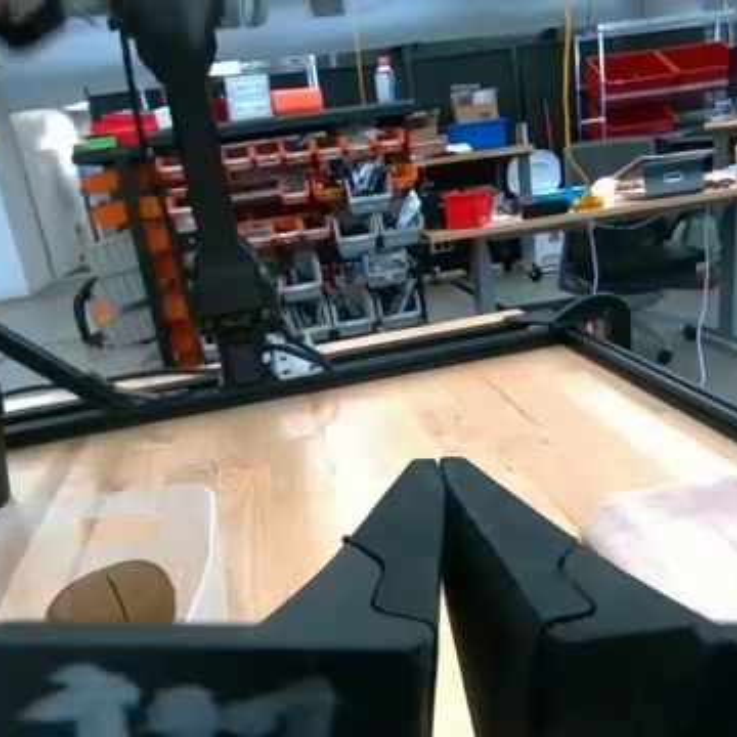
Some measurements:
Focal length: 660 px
Q1. Could you work out the full three-part move from my fingertips to the brown kiwi located at 125,594 (metres)? Just the number. Count right and up and forward as positive.
A1. [-0.140, -0.175, +0.185]

